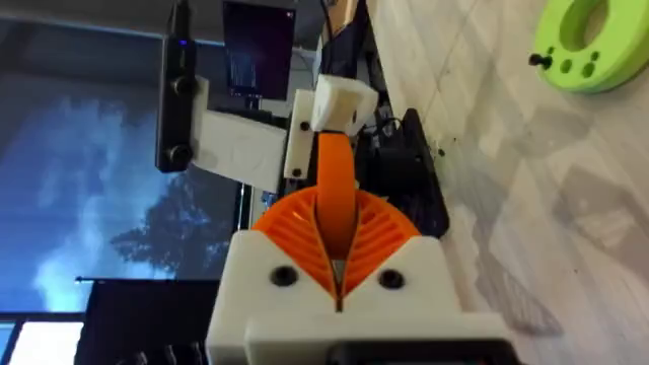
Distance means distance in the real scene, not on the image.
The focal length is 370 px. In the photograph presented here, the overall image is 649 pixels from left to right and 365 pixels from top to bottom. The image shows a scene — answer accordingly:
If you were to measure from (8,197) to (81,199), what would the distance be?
38.1cm

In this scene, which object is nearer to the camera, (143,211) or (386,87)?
(386,87)

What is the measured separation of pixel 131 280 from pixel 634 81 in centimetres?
189.5

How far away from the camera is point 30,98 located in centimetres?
247.0

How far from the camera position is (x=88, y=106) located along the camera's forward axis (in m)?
2.544

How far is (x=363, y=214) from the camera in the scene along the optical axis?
0.175m

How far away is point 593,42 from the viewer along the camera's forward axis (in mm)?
254

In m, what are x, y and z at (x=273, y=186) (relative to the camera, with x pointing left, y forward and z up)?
(0.050, 0.332, -0.008)

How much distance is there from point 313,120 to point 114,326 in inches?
67.77

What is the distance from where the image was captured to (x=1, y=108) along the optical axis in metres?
2.398

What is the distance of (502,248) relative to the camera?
332mm

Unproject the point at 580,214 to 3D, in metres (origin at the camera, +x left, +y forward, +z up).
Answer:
(-0.173, 0.255, -0.026)

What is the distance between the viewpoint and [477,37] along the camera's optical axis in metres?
0.396

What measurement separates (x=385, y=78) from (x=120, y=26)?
2885 mm

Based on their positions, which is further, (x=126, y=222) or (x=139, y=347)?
(x=126, y=222)

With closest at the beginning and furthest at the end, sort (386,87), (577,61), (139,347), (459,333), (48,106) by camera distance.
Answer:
1. (459,333)
2. (577,61)
3. (386,87)
4. (139,347)
5. (48,106)

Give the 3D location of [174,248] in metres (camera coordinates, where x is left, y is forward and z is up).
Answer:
(0.958, 2.311, -0.449)

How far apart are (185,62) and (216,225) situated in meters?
2.217

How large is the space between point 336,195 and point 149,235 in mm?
2429

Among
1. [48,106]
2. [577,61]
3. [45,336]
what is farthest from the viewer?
[48,106]

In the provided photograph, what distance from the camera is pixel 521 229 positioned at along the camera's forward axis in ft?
1.016

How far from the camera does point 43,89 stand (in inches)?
99.09
